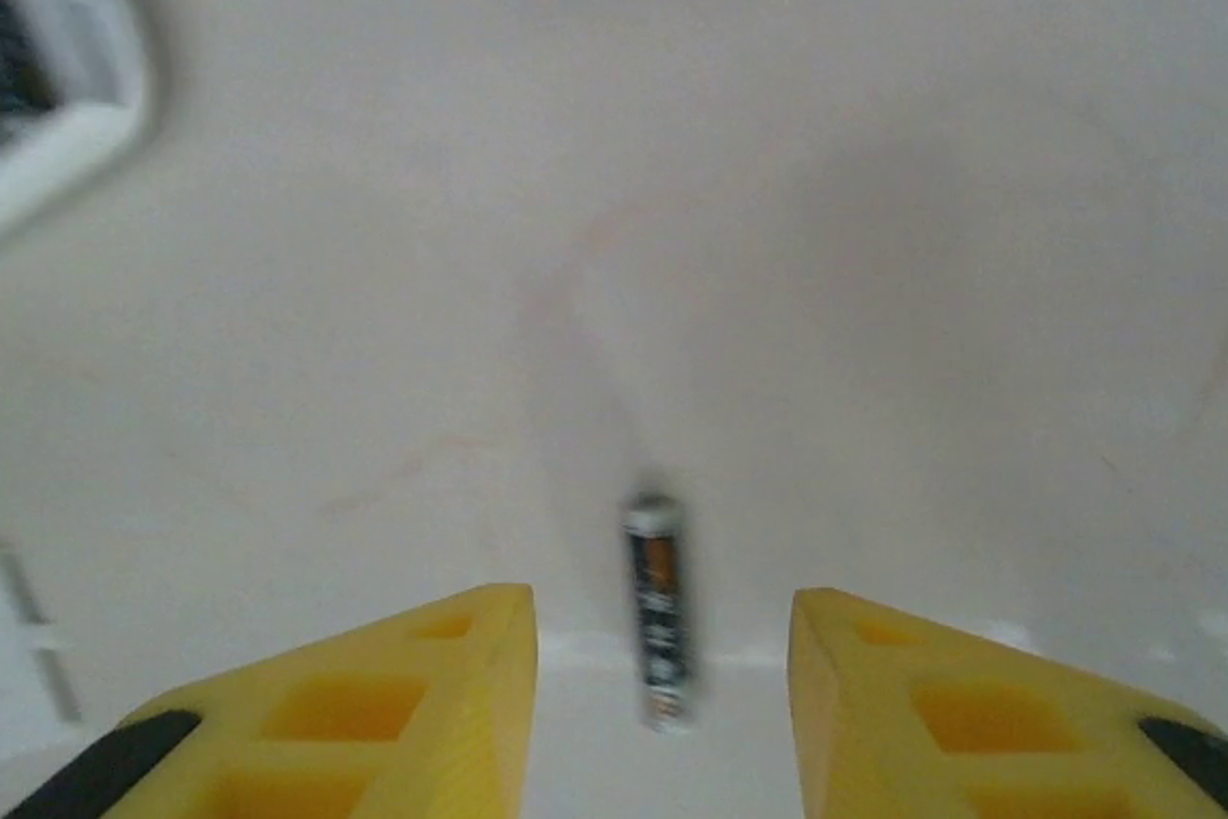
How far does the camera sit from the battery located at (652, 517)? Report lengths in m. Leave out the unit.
0.152
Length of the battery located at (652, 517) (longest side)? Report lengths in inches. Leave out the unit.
1.8
